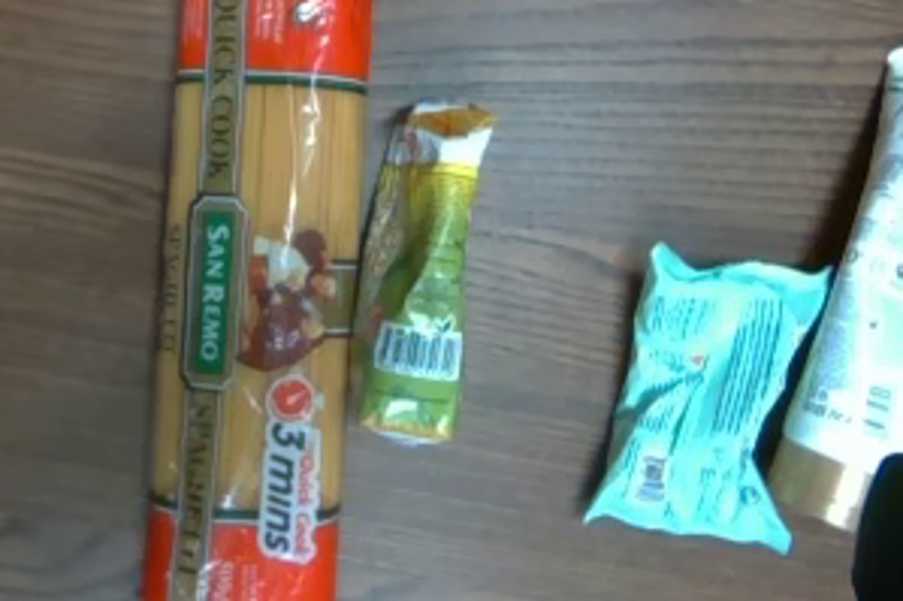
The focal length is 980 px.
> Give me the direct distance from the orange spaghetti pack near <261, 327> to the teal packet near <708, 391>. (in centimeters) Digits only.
19.5
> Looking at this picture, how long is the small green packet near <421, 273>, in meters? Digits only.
0.138
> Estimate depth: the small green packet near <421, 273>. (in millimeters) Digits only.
388
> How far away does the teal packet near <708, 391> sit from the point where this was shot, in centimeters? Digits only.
42.1
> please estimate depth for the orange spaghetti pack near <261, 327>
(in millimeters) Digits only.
402
